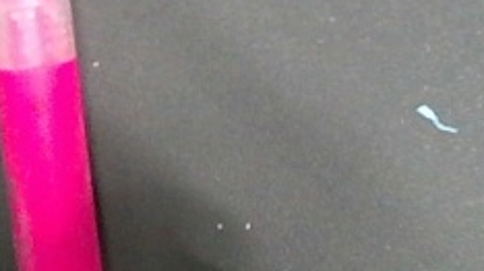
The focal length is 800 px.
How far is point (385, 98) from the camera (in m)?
0.150
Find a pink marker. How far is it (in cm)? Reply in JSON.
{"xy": [50, 222], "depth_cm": 14.4}
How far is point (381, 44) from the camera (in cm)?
14.8
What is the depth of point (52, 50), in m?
0.141
